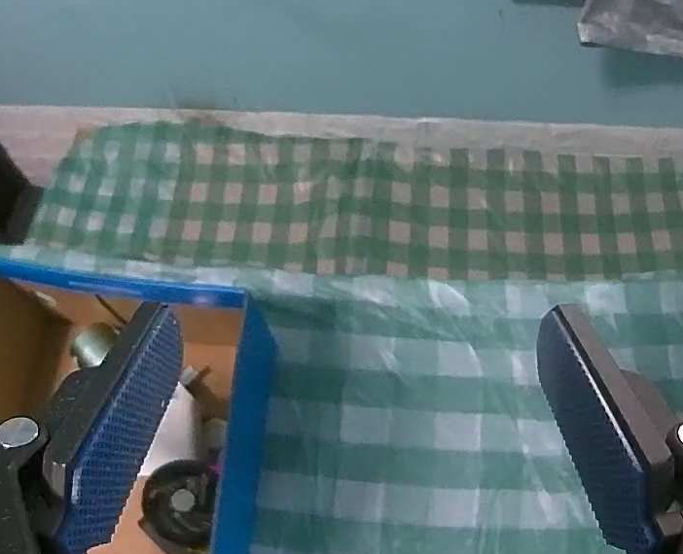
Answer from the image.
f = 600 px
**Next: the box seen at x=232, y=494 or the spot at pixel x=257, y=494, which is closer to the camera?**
the box seen at x=232, y=494

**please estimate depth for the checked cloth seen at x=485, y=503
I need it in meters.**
0.421 m

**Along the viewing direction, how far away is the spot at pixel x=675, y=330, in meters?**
0.458 m

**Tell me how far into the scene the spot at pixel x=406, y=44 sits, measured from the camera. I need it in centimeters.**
80.0 cm

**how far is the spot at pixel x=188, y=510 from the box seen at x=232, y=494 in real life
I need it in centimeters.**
3.1 cm

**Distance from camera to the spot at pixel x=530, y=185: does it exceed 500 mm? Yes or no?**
yes

